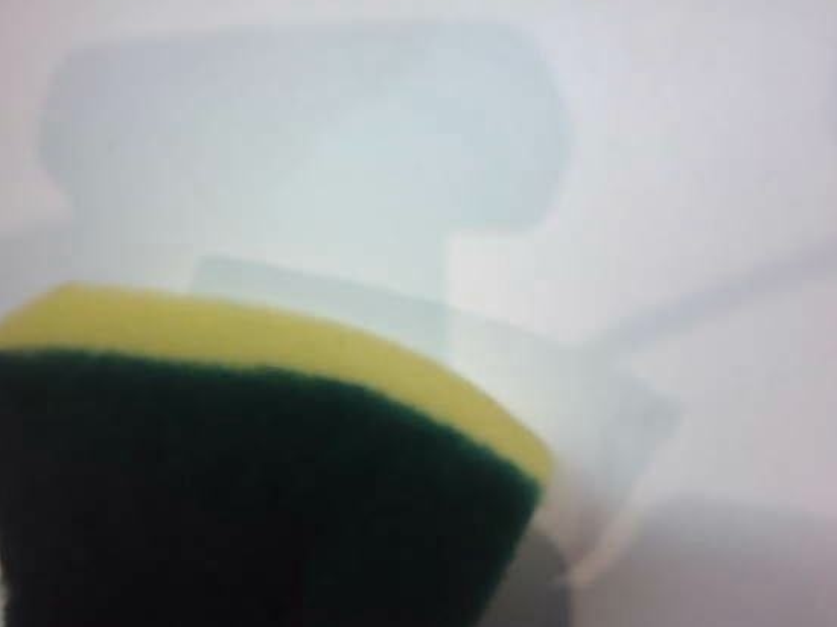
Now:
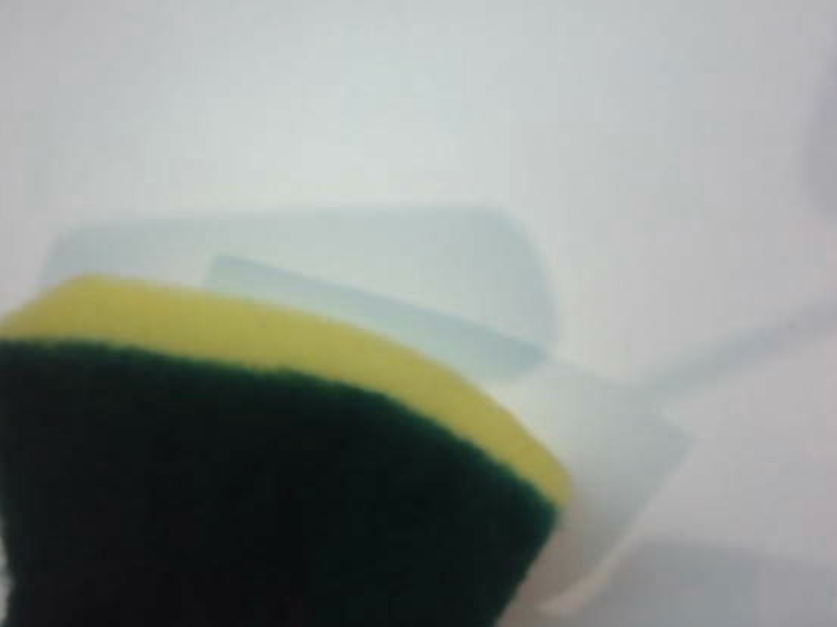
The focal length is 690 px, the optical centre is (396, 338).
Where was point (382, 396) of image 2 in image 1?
moved
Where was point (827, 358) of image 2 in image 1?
out of view
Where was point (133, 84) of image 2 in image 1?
out of view
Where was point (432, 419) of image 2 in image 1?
moved
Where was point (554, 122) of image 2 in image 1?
out of view
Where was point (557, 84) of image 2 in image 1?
out of view
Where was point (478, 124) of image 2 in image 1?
out of view
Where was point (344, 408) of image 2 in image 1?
moved
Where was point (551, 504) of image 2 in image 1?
moved
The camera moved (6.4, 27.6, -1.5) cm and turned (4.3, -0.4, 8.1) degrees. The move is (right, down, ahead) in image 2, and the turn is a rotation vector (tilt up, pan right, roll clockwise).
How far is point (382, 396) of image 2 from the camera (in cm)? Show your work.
In image 1: it moved, so can't triangulate
Depth: about 9.7 cm
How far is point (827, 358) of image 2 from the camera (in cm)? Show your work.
In image 1: out of view, so can't triangulate
Depth: about 8.6 cm
